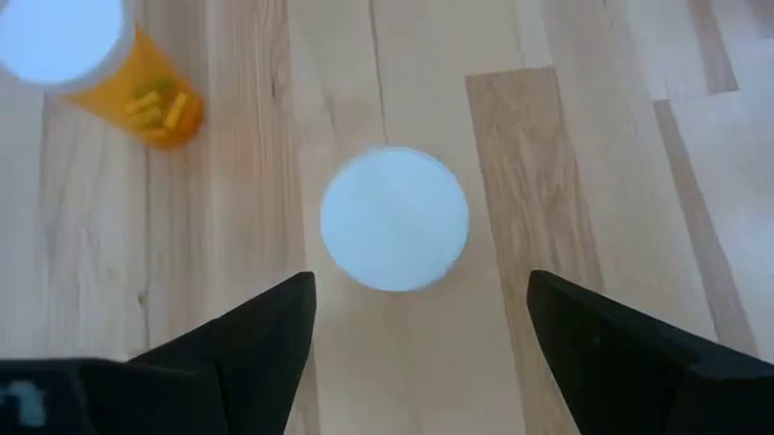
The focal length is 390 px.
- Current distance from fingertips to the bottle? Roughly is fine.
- About 6 inches
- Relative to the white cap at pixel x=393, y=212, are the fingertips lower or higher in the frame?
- Lower
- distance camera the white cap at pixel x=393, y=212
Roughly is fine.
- About 5 inches
